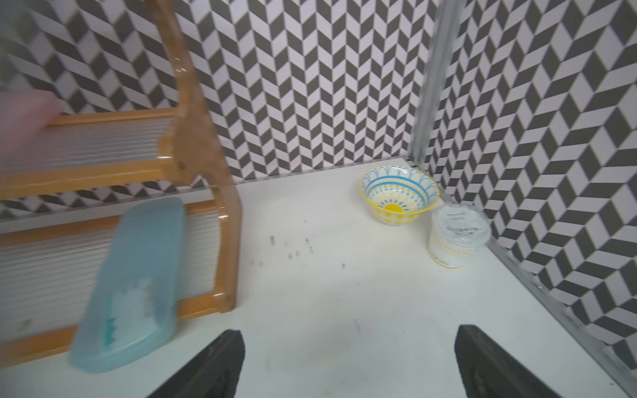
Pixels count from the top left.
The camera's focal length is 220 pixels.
Q1. aim check on the bowl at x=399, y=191, tolerance 2 inches
True or false?
A1. False

Q2. how far is the bowl in front of gripper along the direction its pointing
A2. 12.3 inches

